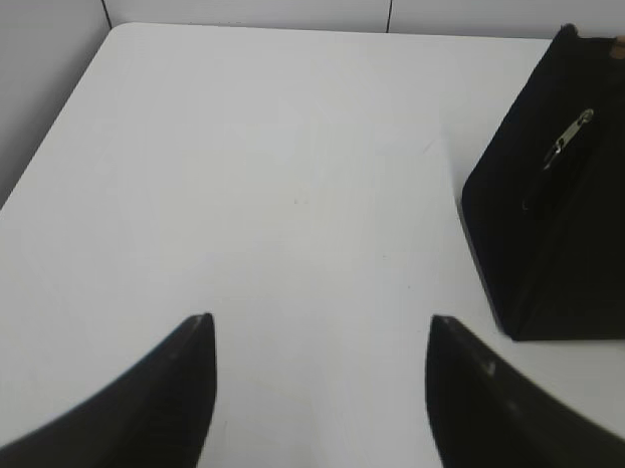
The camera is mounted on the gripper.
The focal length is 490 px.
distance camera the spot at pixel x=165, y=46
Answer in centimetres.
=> 61.7
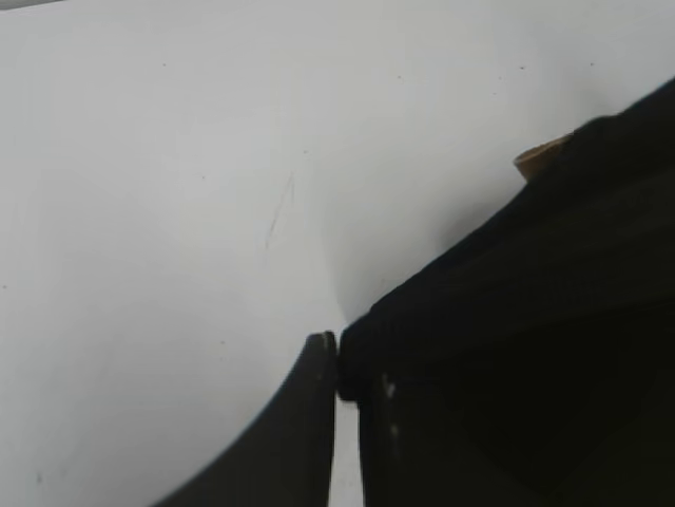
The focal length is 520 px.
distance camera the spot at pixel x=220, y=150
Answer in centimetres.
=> 29.1
